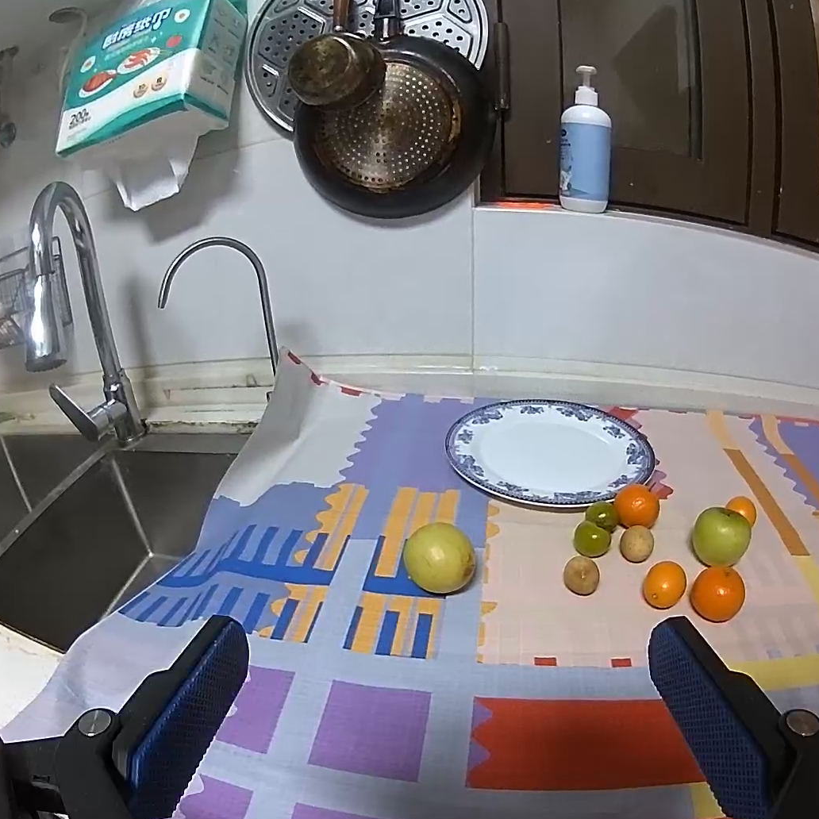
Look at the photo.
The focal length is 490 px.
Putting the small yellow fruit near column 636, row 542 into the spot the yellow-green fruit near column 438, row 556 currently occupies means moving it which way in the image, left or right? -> left
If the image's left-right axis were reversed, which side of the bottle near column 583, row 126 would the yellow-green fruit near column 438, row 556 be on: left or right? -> right
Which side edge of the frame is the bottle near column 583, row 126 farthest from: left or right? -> left
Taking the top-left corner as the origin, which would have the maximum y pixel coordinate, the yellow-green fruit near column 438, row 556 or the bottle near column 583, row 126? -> the yellow-green fruit
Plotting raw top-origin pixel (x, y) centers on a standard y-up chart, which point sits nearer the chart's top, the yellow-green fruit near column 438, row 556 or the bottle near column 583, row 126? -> the yellow-green fruit
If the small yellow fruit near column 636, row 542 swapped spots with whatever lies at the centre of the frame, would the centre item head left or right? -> right
